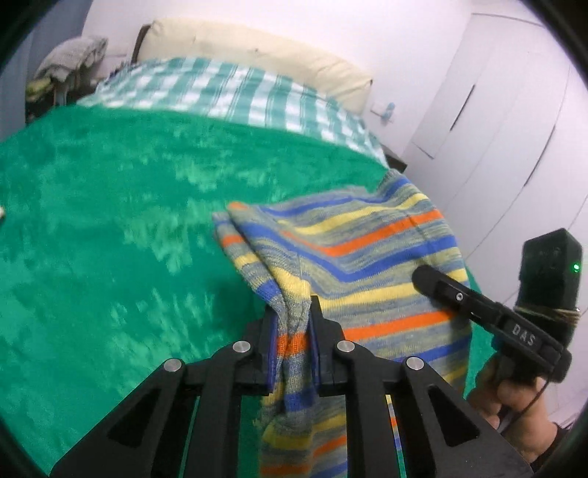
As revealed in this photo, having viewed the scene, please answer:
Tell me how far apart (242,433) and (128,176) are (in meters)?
0.432

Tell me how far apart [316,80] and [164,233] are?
1324 mm

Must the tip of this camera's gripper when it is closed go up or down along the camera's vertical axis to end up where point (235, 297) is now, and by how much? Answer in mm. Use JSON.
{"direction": "down", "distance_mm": 28}

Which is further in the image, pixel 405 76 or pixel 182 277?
pixel 405 76

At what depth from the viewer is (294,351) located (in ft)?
0.301

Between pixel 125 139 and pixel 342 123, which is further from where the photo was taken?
pixel 342 123

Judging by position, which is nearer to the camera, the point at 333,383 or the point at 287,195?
the point at 333,383

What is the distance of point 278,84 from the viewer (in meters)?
0.999

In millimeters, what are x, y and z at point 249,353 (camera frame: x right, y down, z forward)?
(-14, 37, 72)

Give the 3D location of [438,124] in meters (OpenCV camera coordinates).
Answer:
(1.159, -0.942, 1.312)

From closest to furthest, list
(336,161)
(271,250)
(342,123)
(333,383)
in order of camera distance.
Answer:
(333,383) < (271,250) < (336,161) < (342,123)

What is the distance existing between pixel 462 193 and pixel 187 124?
1552mm

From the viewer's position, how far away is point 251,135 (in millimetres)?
659

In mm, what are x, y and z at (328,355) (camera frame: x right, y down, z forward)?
(13, 38, 71)

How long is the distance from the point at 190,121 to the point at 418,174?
164.7 cm

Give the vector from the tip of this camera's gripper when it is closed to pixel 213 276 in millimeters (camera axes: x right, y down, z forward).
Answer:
(-95, 4, 139)

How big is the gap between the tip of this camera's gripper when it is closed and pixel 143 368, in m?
0.169

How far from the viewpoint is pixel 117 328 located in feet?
0.571

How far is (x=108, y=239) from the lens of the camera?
0.234 metres

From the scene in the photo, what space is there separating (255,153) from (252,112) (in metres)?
0.442

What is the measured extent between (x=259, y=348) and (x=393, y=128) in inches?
77.72

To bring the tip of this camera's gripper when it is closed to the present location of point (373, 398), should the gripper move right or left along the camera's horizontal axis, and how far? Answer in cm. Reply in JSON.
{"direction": "right", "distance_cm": 2.2}

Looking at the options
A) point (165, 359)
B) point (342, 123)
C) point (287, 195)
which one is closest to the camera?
point (165, 359)

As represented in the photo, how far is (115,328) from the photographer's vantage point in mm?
174

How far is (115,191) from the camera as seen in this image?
0.962ft

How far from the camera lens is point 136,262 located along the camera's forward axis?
234 mm

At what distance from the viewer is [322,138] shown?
92.5 centimetres
